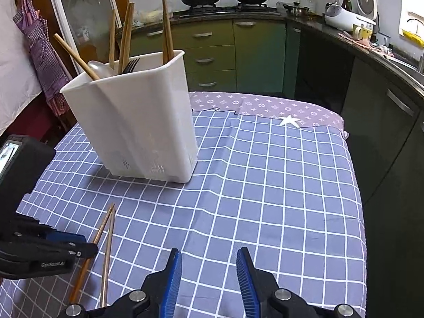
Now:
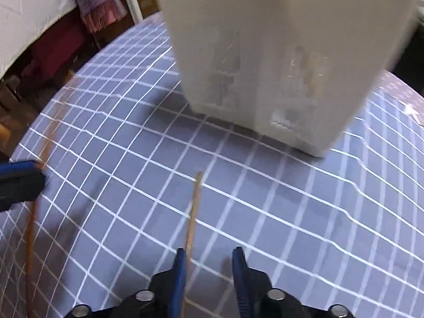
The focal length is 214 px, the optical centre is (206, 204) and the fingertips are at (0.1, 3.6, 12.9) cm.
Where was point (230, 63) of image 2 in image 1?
[113, 143]
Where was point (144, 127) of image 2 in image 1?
[87, 189]
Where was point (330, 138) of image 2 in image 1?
[178, 168]
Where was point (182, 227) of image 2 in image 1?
[105, 239]
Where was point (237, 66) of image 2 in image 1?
[116, 144]
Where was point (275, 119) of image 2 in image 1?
[152, 167]
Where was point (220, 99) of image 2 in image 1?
[121, 164]
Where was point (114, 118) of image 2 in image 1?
[71, 187]
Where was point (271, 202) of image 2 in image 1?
[152, 216]
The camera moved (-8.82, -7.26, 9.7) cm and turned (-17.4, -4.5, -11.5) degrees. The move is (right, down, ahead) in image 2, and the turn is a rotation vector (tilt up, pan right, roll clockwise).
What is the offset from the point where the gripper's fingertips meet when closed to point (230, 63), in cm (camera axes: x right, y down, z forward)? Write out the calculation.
Same point in image 1: (113, 143)
Lens distortion: too large to triangulate
Depth by eye ~ 11.4 cm
Right of the camera ~ 1.6 cm
Down from the camera ~ -9.0 cm
Offset = (right, down, depth) - fingertips = (1.6, -9.0, 11.4) - (0.1, 3.6, 12.9) = (1.5, -12.6, -1.5) cm
If I closed now, would that point be between the fingertips? no
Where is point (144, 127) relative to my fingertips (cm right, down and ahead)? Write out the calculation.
Same point in image 1: (87, 189)
Lens distortion: too large to triangulate
Depth by eye ~ 18.9 cm
Right of the camera ~ -5.9 cm
Down from the camera ~ -7.4 cm
Offset = (right, down, depth) - fingertips = (-5.9, -7.4, 18.9) - (0.1, 3.6, 12.9) = (-6.0, -11.0, 6.0) cm
If I closed now, would that point be between the fingertips? no
